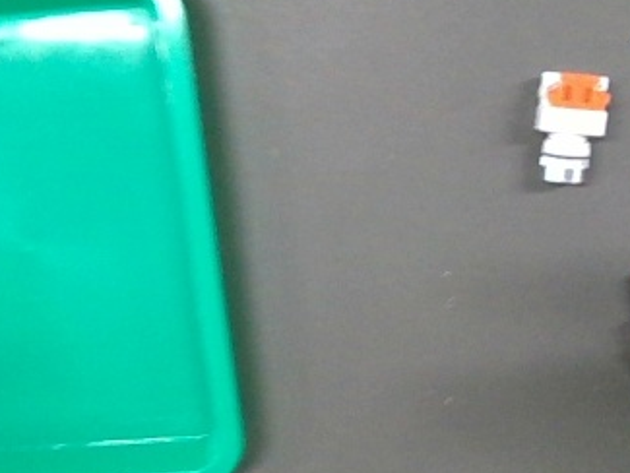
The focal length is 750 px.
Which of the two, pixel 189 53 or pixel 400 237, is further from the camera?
pixel 400 237

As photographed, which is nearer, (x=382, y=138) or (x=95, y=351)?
(x=382, y=138)

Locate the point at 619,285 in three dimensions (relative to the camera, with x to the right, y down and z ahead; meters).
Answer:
(0.194, 0.031, 0.459)

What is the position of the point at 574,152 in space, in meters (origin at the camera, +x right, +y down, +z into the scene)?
(0.152, -0.050, 0.427)

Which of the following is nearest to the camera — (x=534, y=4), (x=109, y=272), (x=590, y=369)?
(x=534, y=4)

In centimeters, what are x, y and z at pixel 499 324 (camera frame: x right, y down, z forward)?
(11.9, 5.7, 47.6)

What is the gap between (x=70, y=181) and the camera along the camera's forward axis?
497mm

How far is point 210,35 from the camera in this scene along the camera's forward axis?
467mm

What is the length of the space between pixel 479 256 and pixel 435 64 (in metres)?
0.122

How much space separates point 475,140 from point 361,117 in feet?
0.235

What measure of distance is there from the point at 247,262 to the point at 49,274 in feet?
0.428

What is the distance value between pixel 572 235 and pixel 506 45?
0.124 metres

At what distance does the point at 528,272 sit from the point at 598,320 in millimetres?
56

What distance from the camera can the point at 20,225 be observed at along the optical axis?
0.508m

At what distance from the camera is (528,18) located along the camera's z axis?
0.437m

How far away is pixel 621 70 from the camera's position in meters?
0.435

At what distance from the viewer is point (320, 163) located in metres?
0.472

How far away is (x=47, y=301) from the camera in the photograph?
1.692 feet

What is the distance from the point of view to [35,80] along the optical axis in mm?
488

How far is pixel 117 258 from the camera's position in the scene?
503 mm

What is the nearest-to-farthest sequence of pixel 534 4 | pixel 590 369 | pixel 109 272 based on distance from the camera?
1. pixel 534 4
2. pixel 590 369
3. pixel 109 272

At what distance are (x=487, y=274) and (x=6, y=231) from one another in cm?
31.0

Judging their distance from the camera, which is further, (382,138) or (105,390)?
(105,390)
